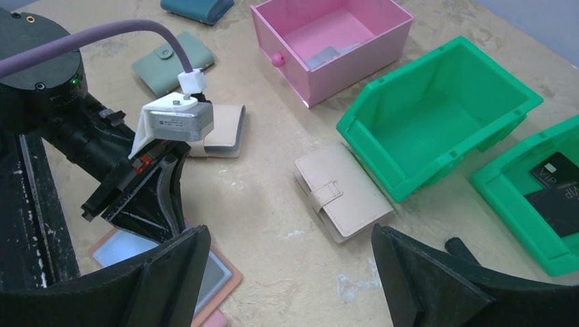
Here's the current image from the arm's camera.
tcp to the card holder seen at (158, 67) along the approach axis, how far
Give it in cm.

34.7 cm more.

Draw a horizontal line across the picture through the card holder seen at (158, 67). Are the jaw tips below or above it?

The jaw tips appear below the card holder seen at (158, 67) in the picture.

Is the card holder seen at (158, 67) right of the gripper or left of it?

Hmm, left.

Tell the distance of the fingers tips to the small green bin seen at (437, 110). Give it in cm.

34.3 cm, roughly.

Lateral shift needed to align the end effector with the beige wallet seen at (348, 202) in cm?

6.3 cm right, roughly.

